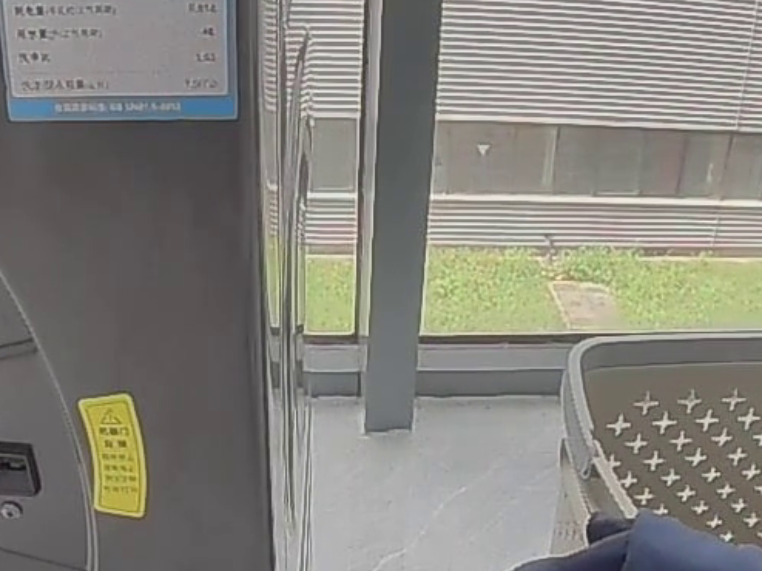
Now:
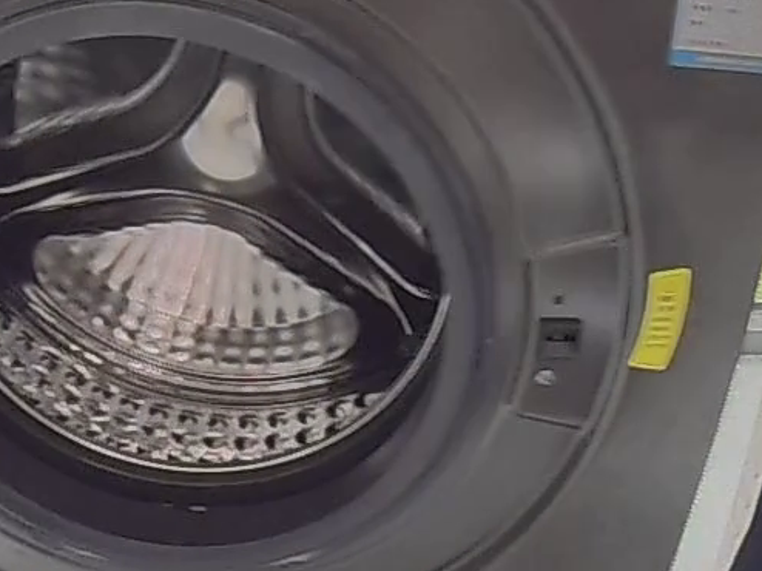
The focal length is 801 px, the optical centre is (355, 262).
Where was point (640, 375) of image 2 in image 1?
[115, 522]
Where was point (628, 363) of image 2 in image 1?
[94, 506]
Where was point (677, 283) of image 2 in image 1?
[119, 412]
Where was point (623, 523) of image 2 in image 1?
out of view
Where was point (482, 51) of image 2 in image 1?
out of view
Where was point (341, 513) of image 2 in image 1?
out of view
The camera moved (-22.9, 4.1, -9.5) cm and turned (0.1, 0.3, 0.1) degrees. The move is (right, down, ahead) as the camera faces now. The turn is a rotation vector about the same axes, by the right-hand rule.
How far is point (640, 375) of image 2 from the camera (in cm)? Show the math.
Match in image 1: (115, 522)
Lens distortion: too large to triangulate
Estimated depth ≈ 38.0 cm
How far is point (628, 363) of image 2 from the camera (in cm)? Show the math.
Match in image 1: (94, 506)
Lens distortion: too large to triangulate
Estimated depth ≈ 37.6 cm
